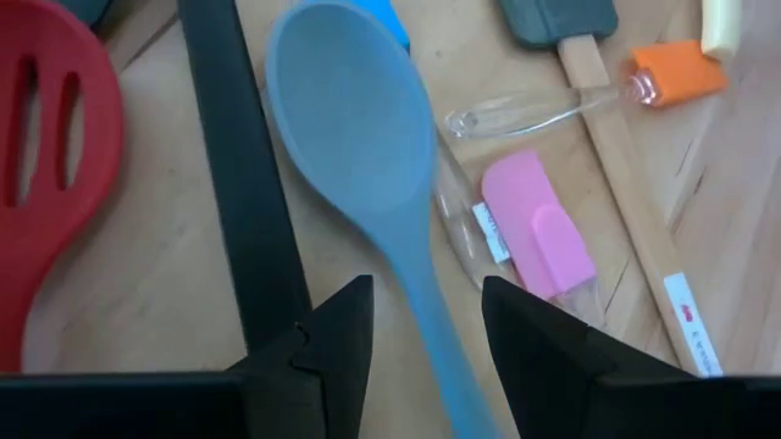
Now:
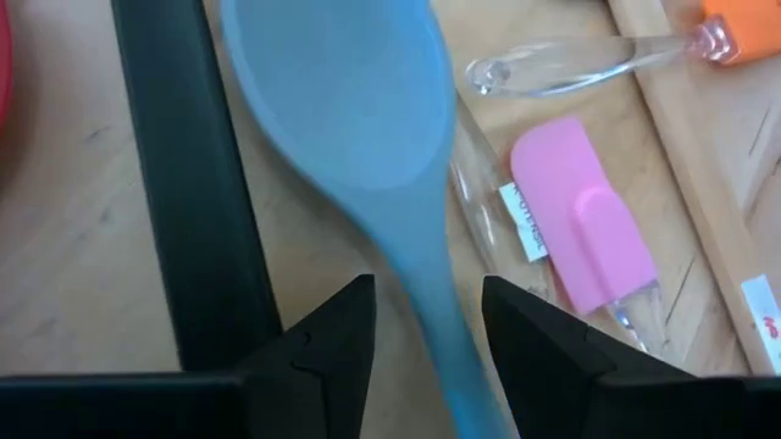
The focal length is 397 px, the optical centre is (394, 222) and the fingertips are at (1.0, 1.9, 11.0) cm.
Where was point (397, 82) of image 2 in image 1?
[393, 133]
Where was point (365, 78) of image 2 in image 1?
[371, 131]
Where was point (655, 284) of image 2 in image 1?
[595, 281]
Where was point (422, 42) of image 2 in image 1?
[411, 104]
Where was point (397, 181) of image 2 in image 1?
[394, 203]
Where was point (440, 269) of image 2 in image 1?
[427, 269]
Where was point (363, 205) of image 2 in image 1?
[367, 220]
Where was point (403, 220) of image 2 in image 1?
[399, 231]
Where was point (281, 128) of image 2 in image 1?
[307, 161]
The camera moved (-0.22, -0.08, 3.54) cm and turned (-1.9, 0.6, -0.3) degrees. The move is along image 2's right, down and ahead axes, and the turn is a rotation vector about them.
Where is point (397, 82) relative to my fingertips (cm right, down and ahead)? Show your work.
Same point in image 1: (393, 133)
Lens distortion: small
Without the rotation = (393, 133) rotated by (1.9, -0.6, 0.3) degrees = (389, 119)
Parallax in y = 119 - 82 = 37 px
Pixels from centre = 119 - 222 = -103 px
Depth = (focal length * move down - pixels from centre * move ahead) / parallax = (397 * (-0.08) - (-103) * 3.54) / 37 = (-31.76 - (-364.62)) / 37 = 332.86 / 37 = 9.0 cm
Right of the camera = (x - centre x) * depth / focal length = (397 - 394) * 9.0 / 397 = 0.1 cm
Down from the camera = (y - centre y) * depth / focal length = (82 - 222) * 9.0 / 397 = -3.2 cm
Offset = (right, down, depth) - fingertips = (0.1, -3.2, 9.0) - (1.0, 1.9, 11.0) = (-0.9, -5.1, -2.0) cm
Is that point where the fingertips would close? no
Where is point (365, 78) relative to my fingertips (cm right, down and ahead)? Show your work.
Same point in image 1: (371, 131)
Lens distortion: small
Without the rotation = (371, 131) rotated by (1.9, -0.6, 0.3) degrees = (367, 117)
Parallax in y = 117 - 78 = 39 px
Pixels from centre = 117 - 222 = -105 px
Depth = (focal length * move down - pixels from centre * move ahead) / parallax = (397 * (-0.08) - (-105) * 3.54) / 39 = (-31.76 - (-371.7)) / 39 = 339.94 / 39 = 8.7 cm
Right of the camera = (x - centre x) * depth / focal length = (365 - 394) * 8.7 / 397 = -0.6 cm
Down from the camera = (y - centre y) * depth / focal length = (78 - 222) * 8.7 / 397 = -3.2 cm
Offset = (right, down, depth) - fingertips = (-0.6, -3.2, 8.7) - (1.0, 1.9, 11.0) = (-1.6, -5.1, -2.3) cm
Is that point where the fingertips would close? no
